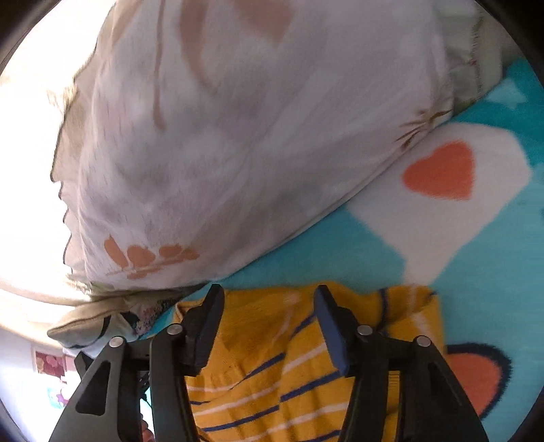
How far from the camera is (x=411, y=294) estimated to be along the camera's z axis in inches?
3.80

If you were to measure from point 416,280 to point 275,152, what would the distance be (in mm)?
113

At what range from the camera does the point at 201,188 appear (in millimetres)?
109

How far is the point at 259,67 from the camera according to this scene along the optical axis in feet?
0.21

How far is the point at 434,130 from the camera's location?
107 mm

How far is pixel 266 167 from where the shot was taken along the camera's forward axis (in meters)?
0.11

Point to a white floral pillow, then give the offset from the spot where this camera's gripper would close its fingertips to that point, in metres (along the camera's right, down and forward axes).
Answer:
(238,136), offset (-0.015, -0.082, -0.041)

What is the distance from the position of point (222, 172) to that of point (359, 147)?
84 millimetres

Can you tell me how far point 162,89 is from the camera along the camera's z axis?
0.06 meters

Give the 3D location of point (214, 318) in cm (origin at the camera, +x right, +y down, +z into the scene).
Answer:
(-2.7, 4.3, 9.8)

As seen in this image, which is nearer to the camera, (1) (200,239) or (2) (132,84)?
(2) (132,84)

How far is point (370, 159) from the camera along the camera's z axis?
125mm

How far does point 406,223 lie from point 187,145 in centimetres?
13.7

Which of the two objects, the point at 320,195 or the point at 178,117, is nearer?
the point at 178,117

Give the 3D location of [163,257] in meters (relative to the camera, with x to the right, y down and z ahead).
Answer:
(-0.088, 0.020, 0.159)

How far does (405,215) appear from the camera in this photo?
11.8cm

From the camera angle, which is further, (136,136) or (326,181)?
(326,181)

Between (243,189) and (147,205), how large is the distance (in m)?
0.06
